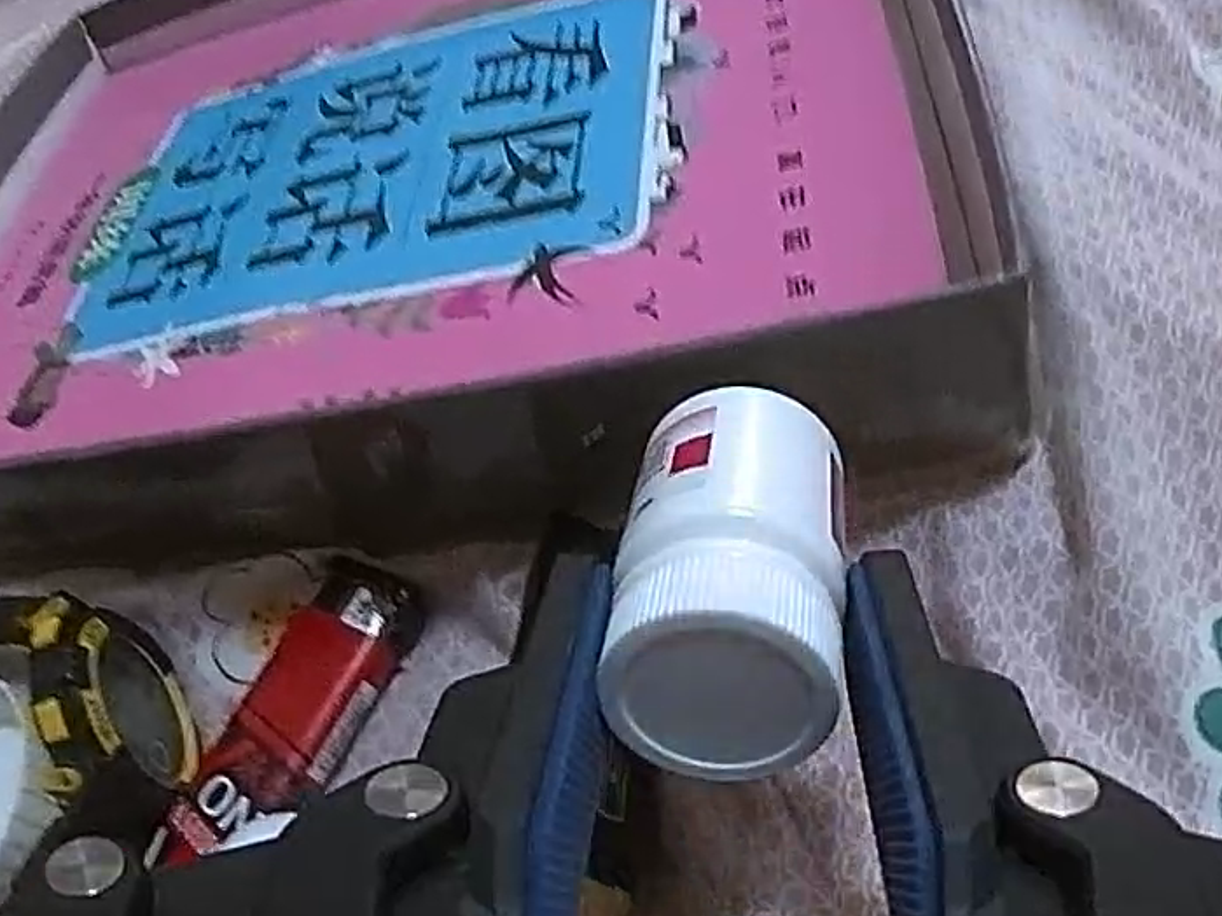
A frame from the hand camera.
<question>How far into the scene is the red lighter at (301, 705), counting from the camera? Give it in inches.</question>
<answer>6.5 inches</answer>
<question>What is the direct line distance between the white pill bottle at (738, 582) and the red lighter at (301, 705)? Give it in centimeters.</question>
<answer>10.7 centimeters</answer>
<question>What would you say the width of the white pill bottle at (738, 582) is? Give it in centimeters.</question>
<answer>2.4 centimeters</answer>
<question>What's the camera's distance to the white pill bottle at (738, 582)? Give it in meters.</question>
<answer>0.101 meters</answer>
